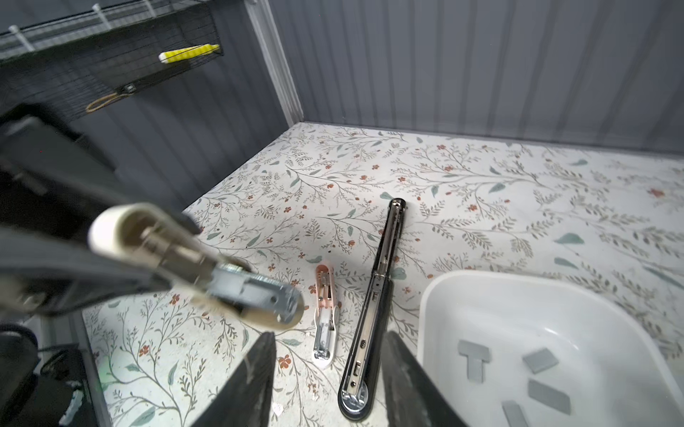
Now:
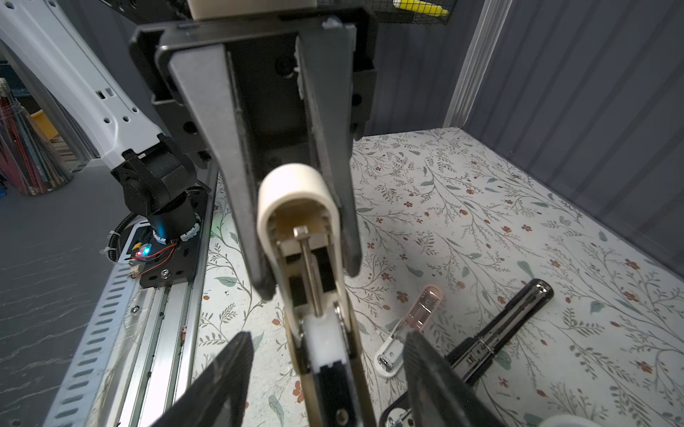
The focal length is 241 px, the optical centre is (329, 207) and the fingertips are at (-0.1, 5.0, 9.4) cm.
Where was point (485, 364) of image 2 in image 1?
[388, 289]
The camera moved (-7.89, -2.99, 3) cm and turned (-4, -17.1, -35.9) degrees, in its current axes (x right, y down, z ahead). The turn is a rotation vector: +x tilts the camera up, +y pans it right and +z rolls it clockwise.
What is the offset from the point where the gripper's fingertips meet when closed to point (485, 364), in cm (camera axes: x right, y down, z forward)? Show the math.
In image 1: (388, 289)
Lens distortion: small
Without the rotation = (388, 289) rotated by (4, 17.1, 35.9) degrees = (403, 320)
Parallax in x = 403 - 485 = -82 px
Pixels from centre = 403 - 329 = 74 px
Depth = (focal length * move right - pixels from centre * move ahead) / parallax = (241 * (-7.89) - 74 * 3) / (-82) = (-1901.49 - 222) / (-82) = -2123.49 / (-82) = 25.9 cm
Right of the camera ≈ 16.8 cm
Down from the camera ≈ 15.9 cm
Offset = (right, down, depth) - fingertips = (16.8, 15.9, 25.9) - (-0.1, 5.0, 9.4) = (16.9, 10.9, 16.5) cm
Is that point where the fingertips would close? no
